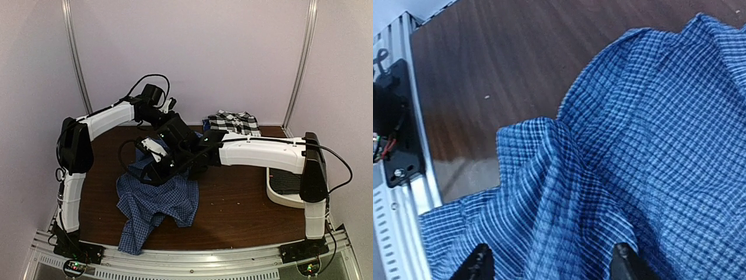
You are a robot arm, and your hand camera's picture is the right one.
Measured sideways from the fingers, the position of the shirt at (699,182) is 0.12 metres to the right.
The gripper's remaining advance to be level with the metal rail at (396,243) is 0.15 metres.
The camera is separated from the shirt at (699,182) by 0.20 metres.
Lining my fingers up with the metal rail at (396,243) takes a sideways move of 0.20 metres to the left.
